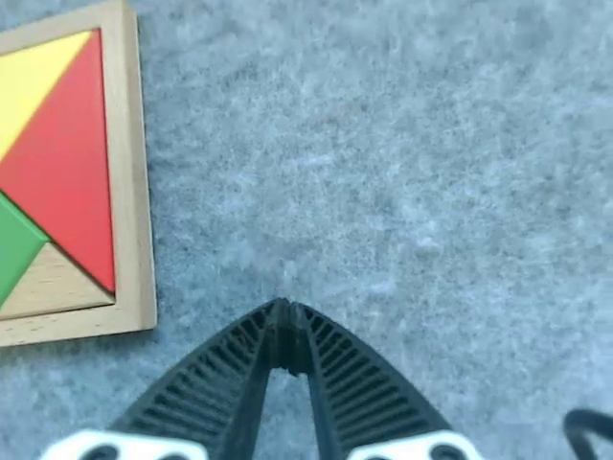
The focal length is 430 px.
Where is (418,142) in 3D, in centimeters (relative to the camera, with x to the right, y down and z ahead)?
(3.2, -2.8, 13.6)

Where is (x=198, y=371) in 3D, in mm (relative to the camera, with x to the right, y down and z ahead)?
(-27, 31, 97)

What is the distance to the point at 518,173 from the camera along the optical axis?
0.423ft

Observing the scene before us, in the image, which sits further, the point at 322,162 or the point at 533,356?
the point at 322,162

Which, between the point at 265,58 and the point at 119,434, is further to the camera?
the point at 265,58

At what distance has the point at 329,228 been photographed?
13.9 cm

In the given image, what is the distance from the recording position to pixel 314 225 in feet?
0.460

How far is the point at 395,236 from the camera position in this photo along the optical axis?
0.440 ft

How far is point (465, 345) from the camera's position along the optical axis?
126 millimetres

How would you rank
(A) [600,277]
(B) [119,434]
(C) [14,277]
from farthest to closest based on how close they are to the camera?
(C) [14,277] → (A) [600,277] → (B) [119,434]

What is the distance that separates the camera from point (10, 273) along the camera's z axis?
0.151m

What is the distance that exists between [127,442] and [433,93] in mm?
123

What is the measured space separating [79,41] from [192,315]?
10.8 centimetres

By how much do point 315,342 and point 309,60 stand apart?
0.313 ft

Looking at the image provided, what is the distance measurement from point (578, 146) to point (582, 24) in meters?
0.038

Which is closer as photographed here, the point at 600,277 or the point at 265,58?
the point at 600,277

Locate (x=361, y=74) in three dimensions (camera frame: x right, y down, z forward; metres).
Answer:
(0.014, -0.052, 0.143)

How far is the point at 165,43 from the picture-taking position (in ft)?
0.531

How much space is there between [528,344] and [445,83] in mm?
82

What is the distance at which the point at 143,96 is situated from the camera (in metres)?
0.161

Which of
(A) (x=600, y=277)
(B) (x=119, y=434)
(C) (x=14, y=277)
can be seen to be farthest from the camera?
(C) (x=14, y=277)

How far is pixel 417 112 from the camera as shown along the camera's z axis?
138 millimetres
